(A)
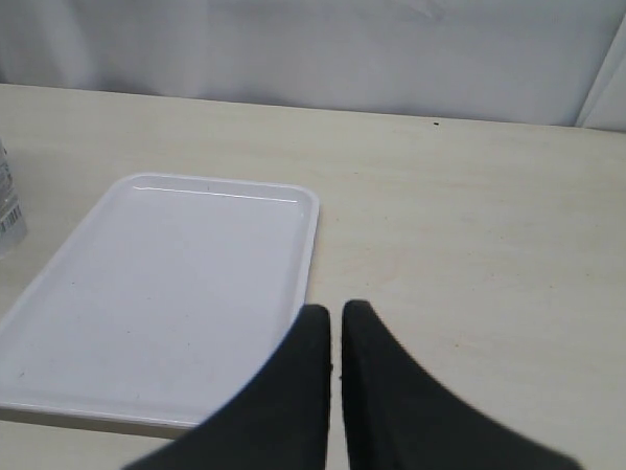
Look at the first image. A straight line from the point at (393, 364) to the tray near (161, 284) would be 36 cm long.
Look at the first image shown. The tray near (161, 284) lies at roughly 42 cm from the camera.
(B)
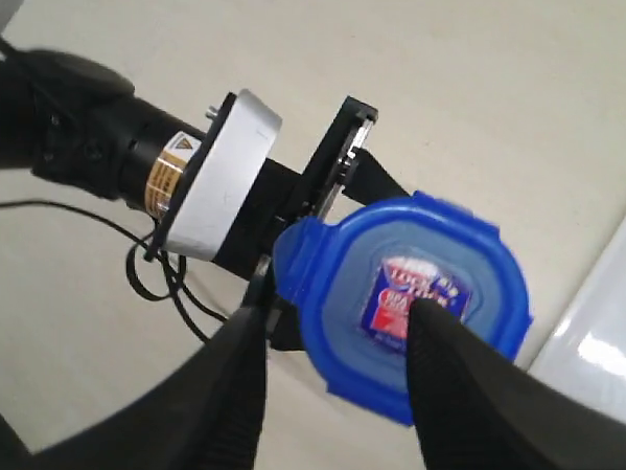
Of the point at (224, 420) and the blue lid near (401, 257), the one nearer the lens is the point at (224, 420).
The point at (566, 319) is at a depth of 34 cm.
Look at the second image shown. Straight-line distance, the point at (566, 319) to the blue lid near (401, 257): 23 cm.
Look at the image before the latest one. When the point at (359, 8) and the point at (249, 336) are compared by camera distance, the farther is the point at (359, 8).
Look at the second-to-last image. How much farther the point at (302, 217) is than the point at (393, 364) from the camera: 41 cm.
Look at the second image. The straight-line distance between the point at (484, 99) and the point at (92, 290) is 35 cm.
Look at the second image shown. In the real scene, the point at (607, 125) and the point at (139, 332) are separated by 38 cm, point to point.
